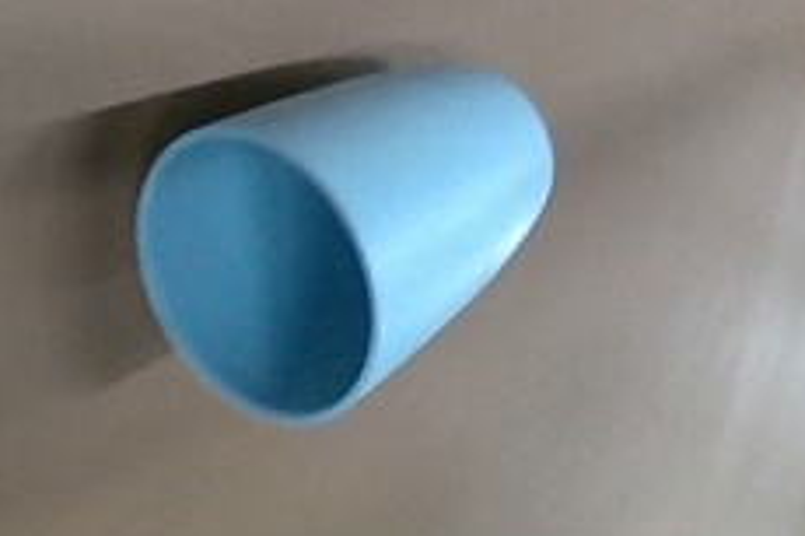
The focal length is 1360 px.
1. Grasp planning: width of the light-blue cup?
7.0cm
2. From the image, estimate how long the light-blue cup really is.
11.7cm
